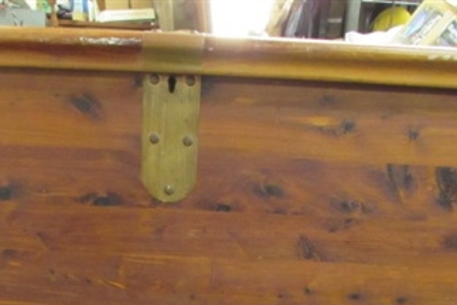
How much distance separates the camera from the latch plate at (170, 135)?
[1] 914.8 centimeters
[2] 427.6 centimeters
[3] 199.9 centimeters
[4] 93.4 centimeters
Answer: [4]
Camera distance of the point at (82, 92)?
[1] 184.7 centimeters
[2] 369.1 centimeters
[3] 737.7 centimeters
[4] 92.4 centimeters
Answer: [4]
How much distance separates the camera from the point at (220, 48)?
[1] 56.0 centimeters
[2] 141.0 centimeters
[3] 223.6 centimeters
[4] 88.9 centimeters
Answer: [4]
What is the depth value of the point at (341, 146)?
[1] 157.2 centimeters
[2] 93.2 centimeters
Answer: [2]
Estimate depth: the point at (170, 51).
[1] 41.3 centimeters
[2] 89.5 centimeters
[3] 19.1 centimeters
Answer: [2]
